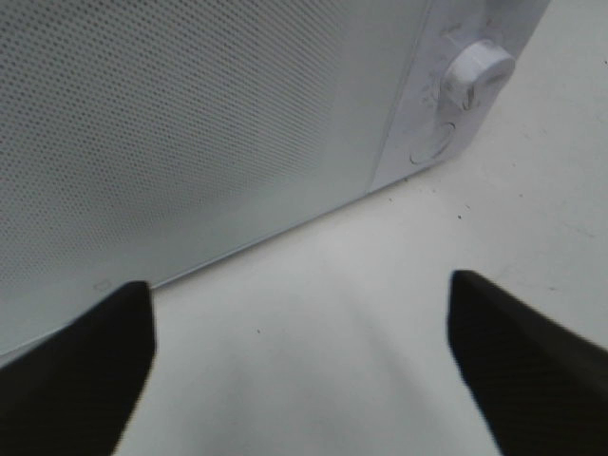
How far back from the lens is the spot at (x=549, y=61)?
0.459m
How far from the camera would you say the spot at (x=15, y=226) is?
0.183m
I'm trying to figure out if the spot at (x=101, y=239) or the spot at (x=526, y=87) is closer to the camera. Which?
the spot at (x=101, y=239)
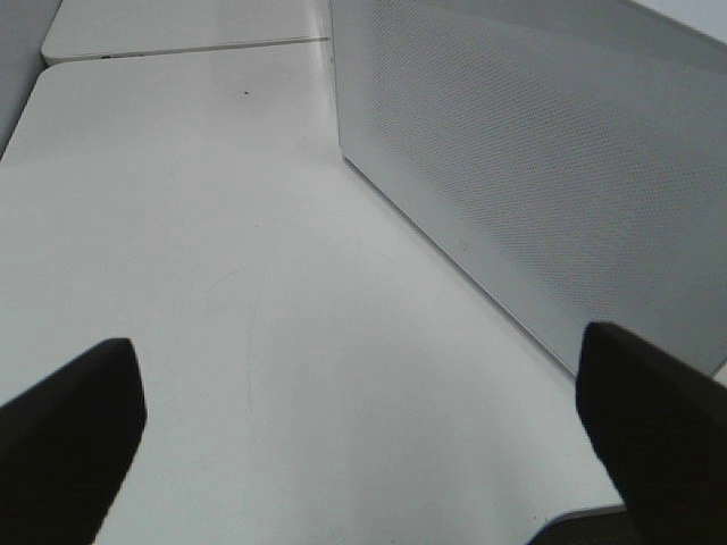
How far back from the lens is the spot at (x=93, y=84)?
0.653m
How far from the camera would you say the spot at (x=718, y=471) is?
0.080m
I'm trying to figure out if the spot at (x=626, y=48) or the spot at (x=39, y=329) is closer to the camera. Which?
the spot at (x=626, y=48)
